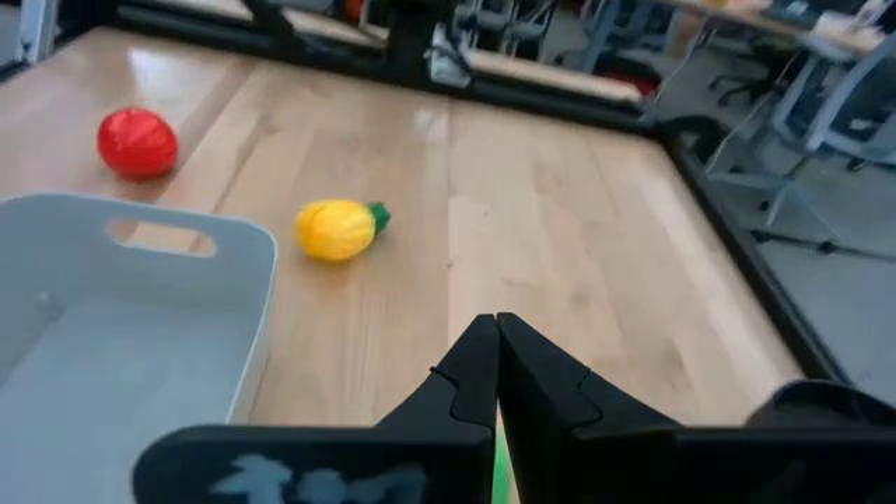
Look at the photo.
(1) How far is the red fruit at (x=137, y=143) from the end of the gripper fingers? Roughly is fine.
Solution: 360 mm
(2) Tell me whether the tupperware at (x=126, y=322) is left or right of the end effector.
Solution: left
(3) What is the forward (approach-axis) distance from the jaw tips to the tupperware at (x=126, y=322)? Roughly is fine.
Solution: 147 mm
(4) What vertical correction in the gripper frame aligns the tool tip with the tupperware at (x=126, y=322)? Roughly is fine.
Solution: 81 mm down
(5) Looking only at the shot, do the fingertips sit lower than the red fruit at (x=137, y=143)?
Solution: yes
